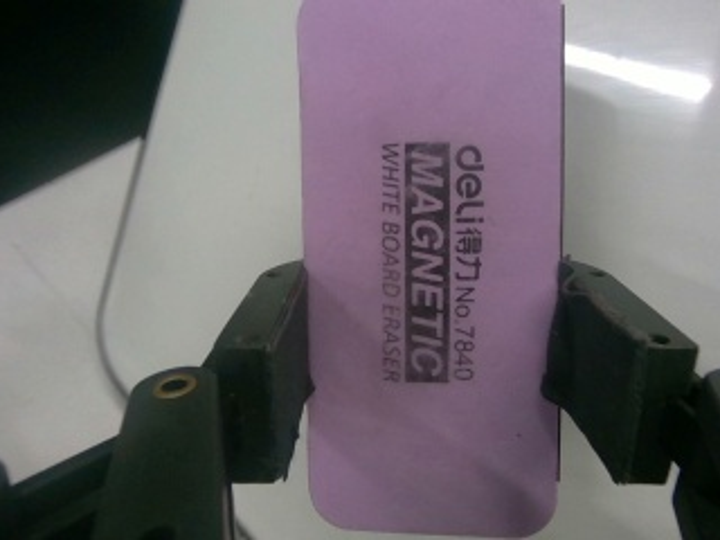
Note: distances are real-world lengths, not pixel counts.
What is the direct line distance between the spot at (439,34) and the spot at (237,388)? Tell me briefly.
69 mm or so.
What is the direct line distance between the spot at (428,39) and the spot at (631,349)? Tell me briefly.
63 mm or so.
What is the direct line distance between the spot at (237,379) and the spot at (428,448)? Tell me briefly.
46 mm or so.
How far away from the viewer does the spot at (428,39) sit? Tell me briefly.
Around 87 mm.
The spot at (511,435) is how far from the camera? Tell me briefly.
Somewhere near 95 mm.
